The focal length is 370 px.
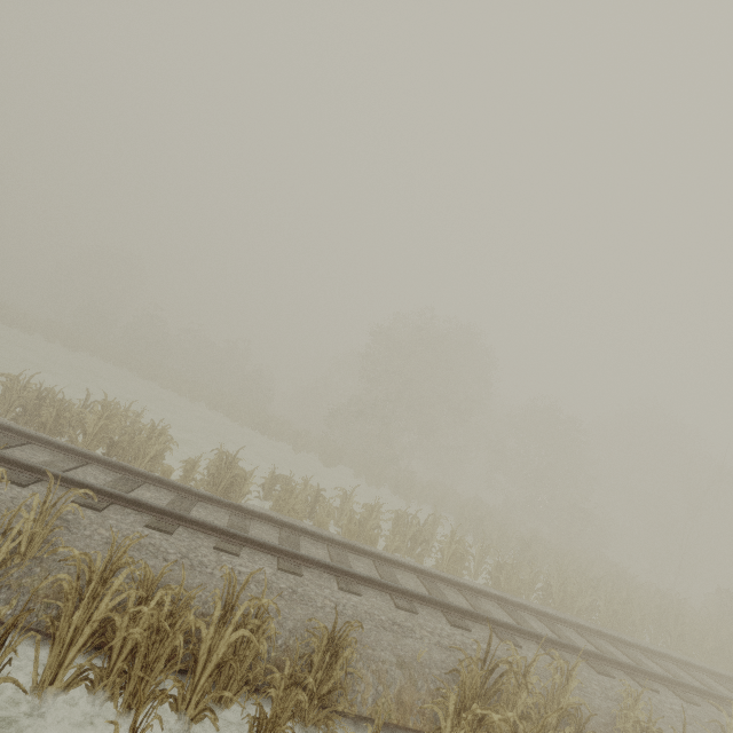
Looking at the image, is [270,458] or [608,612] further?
[270,458]

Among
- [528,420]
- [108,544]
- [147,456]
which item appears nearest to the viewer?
[108,544]

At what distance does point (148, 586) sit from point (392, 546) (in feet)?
29.0

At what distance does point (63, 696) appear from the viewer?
4160 mm

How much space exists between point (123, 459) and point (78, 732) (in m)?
7.85

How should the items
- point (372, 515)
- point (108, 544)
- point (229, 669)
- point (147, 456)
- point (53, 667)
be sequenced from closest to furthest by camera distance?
1. point (53, 667)
2. point (229, 669)
3. point (108, 544)
4. point (147, 456)
5. point (372, 515)

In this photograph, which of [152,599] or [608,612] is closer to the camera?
[152,599]

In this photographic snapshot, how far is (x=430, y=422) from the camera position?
2930 cm

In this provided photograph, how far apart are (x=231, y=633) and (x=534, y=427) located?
3168 cm

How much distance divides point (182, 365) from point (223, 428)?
868 inches

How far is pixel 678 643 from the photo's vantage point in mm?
13734

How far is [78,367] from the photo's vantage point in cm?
2834

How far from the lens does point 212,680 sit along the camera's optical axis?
434 cm

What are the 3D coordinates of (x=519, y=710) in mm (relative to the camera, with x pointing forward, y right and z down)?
(5375, 2242, 5047)

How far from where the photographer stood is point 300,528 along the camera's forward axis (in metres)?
8.75

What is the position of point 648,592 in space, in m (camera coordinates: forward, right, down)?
(16.58, 12.77, 10.23)

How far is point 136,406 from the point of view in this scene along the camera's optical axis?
74.6 feet

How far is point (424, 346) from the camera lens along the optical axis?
2853cm

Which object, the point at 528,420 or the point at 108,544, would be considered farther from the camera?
the point at 528,420

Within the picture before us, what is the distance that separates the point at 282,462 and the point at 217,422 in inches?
336
